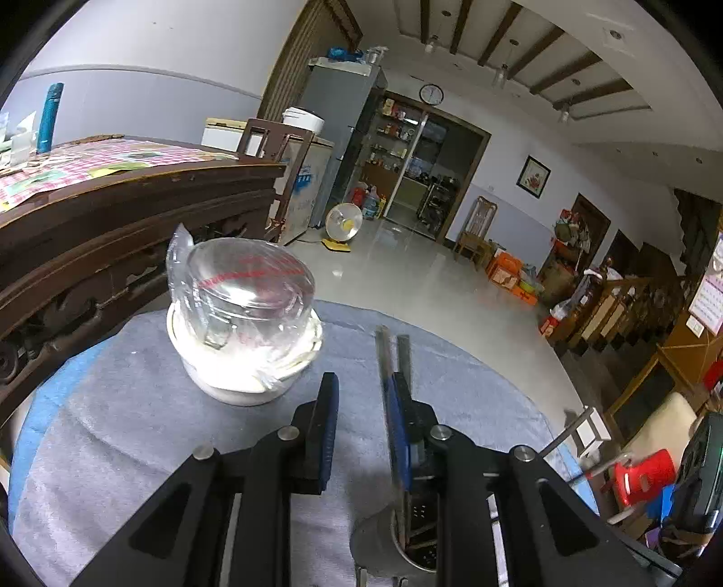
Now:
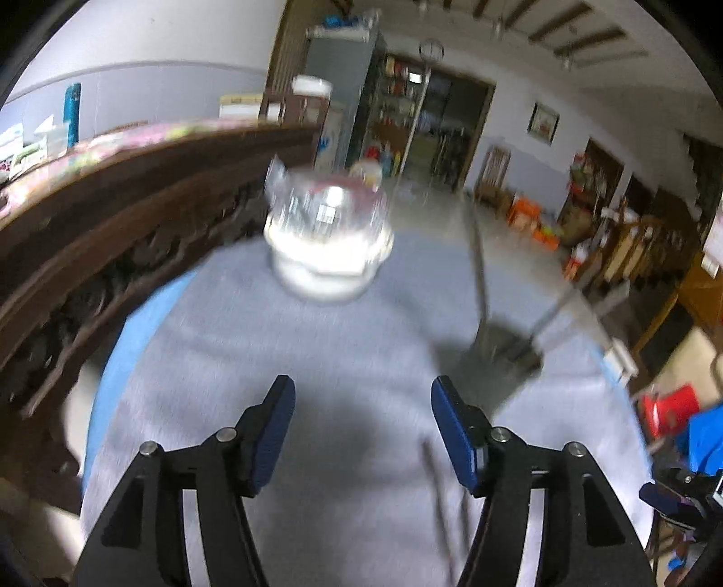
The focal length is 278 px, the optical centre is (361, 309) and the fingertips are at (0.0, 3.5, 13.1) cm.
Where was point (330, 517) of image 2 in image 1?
out of view
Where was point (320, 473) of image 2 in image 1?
out of view
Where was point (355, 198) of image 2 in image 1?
[261, 302]
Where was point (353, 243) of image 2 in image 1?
[253, 358]
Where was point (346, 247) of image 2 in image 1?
[245, 361]
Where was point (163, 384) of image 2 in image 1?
[61, 475]
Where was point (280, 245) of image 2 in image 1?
[176, 341]
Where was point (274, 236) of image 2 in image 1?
[174, 326]
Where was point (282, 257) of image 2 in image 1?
[180, 354]
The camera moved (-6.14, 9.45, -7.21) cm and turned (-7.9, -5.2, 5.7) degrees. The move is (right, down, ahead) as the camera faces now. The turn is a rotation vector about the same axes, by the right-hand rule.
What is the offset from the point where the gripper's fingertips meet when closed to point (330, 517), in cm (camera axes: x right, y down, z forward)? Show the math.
Match in image 1: out of view, so can't triangulate
Depth ≈ 17.9 cm
Right of the camera ≈ -2.5 cm
Down from the camera ≈ 16.9 cm
Offset = (right, down, depth) − fingertips = (-2.5, 16.9, 17.9) − (0.0, 3.5, 13.1) = (-2.5, 13.4, 4.8) cm
Is that point where the fingertips would close? no
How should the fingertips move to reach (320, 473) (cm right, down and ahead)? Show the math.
Match in image 1: out of view, so can't triangulate
Depth ≈ 20.8 cm
Right of the camera ≈ -3.5 cm
Down from the camera ≈ 14.1 cm
Offset = (right, down, depth) − fingertips = (-3.5, 14.1, 20.8) − (0.0, 3.5, 13.1) = (-3.5, 10.6, 7.7) cm
Is that point where the fingertips would close? no
